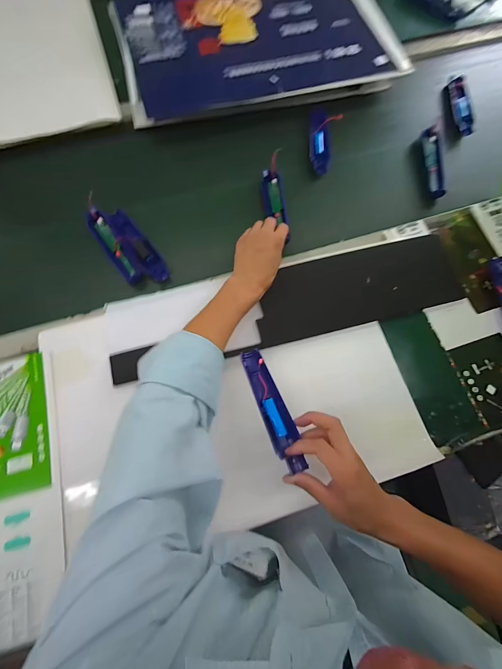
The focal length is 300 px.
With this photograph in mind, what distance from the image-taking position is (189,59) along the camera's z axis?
2.065 feet

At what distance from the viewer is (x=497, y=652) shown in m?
0.235

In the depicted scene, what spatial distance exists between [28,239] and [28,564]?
65.6 cm

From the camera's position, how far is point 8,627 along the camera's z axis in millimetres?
366

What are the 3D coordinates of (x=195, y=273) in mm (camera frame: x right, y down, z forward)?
(-105, -115, 566)

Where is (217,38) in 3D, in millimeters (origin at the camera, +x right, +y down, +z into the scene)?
(-73, -641, 648)

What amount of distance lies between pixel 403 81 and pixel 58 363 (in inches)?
36.06

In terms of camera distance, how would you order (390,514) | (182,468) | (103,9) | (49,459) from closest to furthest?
(182,468) < (390,514) < (49,459) < (103,9)

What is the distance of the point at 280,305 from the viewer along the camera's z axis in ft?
1.766

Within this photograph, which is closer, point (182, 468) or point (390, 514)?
point (182, 468)

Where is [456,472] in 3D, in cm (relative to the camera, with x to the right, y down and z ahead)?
(67.1, 45.0, 97.7)

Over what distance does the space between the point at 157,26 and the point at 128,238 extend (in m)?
0.515

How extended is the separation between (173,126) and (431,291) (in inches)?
23.06

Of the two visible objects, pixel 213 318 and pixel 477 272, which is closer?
pixel 213 318

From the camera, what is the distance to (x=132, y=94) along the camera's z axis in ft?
2.050

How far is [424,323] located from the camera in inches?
20.23

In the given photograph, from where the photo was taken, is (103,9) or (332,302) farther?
(103,9)

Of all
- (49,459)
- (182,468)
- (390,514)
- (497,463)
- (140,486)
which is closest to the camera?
(140,486)

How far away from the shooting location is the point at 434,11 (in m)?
0.750

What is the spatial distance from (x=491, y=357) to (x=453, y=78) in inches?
25.63

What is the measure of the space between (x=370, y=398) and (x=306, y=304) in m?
0.192

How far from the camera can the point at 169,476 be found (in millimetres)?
264

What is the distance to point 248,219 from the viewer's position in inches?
24.95
